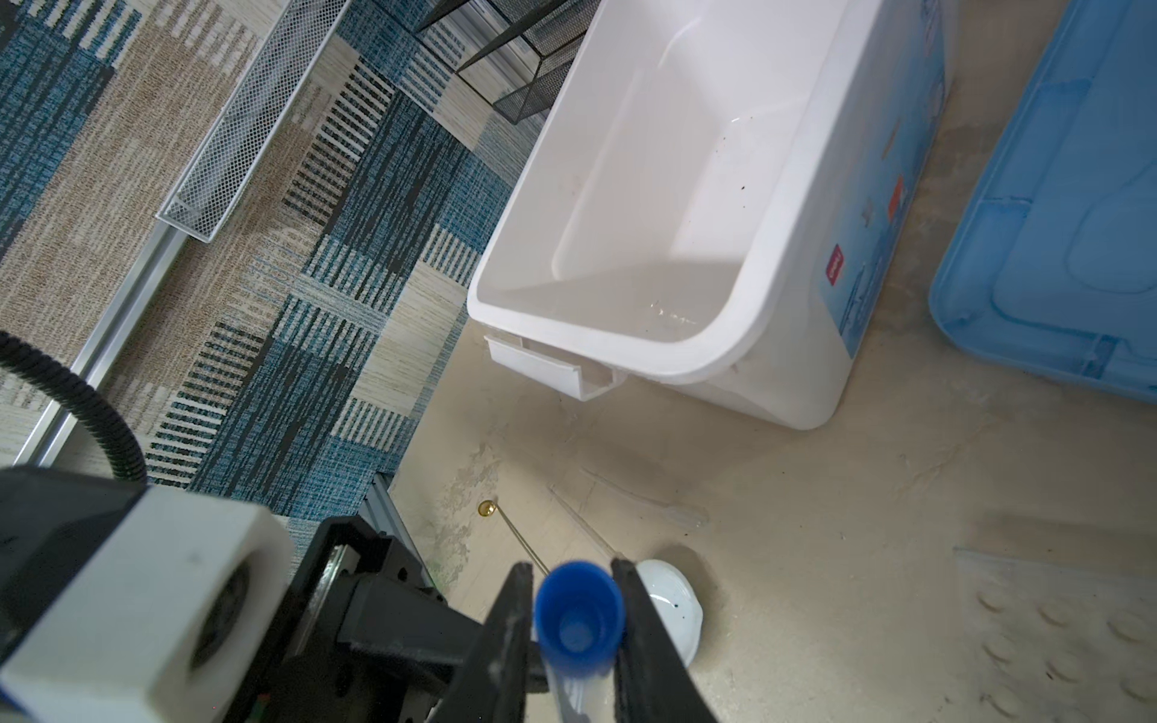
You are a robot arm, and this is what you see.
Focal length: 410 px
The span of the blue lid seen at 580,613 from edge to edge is 16 mm.
